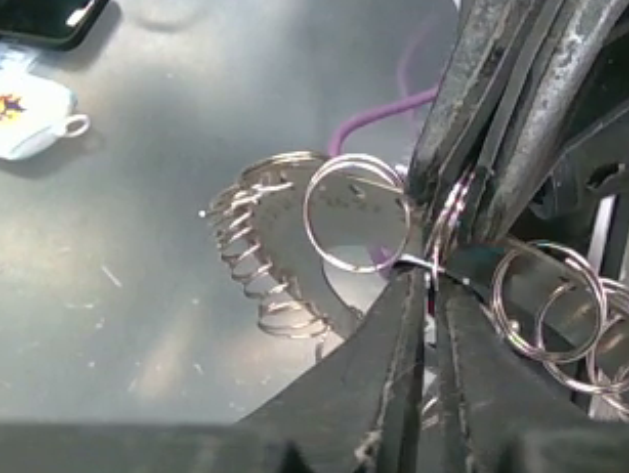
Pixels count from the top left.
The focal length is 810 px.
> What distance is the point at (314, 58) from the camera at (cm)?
62.9 centimetres
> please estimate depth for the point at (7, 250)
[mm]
576 millimetres
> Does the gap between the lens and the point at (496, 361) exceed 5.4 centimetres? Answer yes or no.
Yes
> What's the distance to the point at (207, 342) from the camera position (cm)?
52.2 centimetres
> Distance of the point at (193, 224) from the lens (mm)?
566 millimetres
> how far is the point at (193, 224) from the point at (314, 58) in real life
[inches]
6.5 inches
